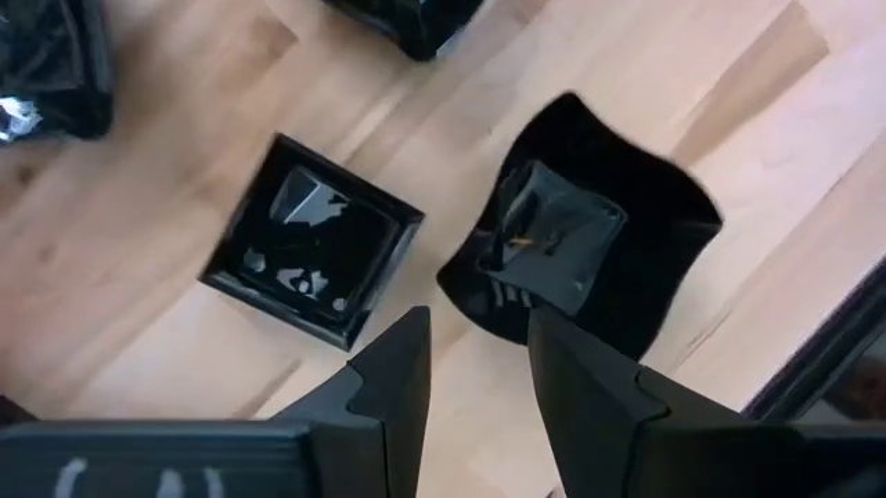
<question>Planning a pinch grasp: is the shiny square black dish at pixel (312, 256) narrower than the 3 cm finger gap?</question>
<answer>No.</answer>
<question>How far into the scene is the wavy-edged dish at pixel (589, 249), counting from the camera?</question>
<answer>18.2 cm.</answer>
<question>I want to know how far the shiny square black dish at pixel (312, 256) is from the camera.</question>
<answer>17.9 cm.</answer>
